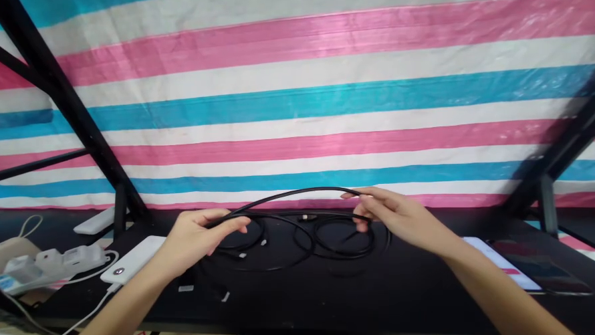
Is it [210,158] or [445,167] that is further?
[445,167]

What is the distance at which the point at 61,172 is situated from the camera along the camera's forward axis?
1.799 ft

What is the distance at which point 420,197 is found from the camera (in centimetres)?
66.4

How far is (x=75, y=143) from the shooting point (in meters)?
0.52

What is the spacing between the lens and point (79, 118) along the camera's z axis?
1.511 ft

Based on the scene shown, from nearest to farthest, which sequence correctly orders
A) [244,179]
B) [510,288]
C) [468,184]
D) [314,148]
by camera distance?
[510,288], [314,148], [244,179], [468,184]

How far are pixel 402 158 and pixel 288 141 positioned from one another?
282 millimetres

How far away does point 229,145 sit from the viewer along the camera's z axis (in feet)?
1.69

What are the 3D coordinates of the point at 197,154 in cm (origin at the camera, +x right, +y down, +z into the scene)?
(-26.0, -4.5, 52.3)

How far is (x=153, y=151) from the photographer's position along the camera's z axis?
51.6 cm

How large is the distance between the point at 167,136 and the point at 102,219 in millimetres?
398

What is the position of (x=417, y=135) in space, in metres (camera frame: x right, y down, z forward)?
(0.275, -0.094, 0.542)

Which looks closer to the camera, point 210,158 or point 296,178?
point 210,158

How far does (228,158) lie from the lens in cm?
53.3

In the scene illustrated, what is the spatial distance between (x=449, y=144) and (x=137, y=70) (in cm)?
72.1

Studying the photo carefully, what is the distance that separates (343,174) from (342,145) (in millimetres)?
107

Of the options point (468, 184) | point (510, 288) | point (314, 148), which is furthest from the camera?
point (468, 184)

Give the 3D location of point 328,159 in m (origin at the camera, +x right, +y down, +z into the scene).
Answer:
(0.075, -0.023, 0.549)

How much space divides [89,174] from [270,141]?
57.6 cm

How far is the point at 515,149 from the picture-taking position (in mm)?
589

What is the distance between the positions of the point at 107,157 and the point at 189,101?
1.072ft

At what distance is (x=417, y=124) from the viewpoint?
53.0 centimetres

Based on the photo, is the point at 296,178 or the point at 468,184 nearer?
the point at 296,178
